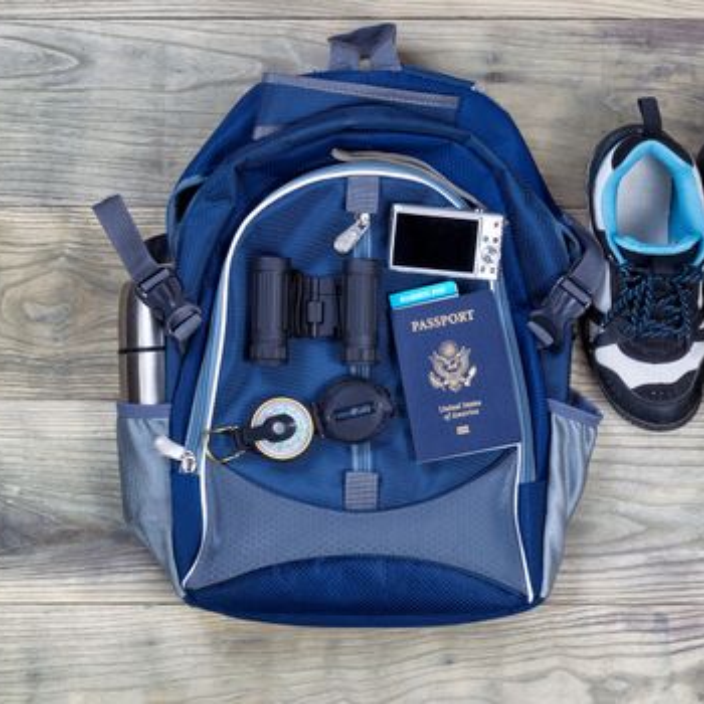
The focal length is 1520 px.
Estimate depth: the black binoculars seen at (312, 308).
roughly 1.181 m
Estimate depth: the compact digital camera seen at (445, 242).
roughly 1.187 m
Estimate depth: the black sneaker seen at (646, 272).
roughly 1.267 m
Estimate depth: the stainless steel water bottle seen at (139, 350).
roughly 1.217 m
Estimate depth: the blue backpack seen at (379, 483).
roughly 1.196 m
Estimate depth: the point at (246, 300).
roughly 1.189 m
